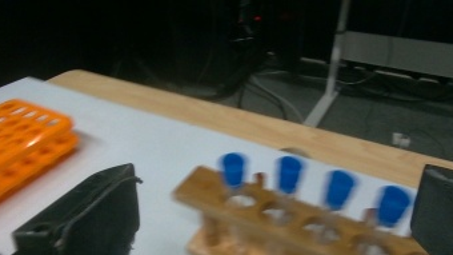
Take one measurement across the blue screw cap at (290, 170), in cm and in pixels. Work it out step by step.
Real size ≈ 2.2 cm
Endpoints: (290, 156), (290, 192)
Apparent size = 192 - 156 = 36 px
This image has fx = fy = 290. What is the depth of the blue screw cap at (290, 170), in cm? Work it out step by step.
Depth = focal length * real size / apparent size = 290 * 2.2 / 36 = 17.7 cm
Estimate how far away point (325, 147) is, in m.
0.415
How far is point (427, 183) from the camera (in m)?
0.081
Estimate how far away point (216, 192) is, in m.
0.209
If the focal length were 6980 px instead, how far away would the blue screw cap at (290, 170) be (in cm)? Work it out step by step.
Depth = focal length * real size / apparent size = 6980 * 2.2 / 36 = 426.6 cm
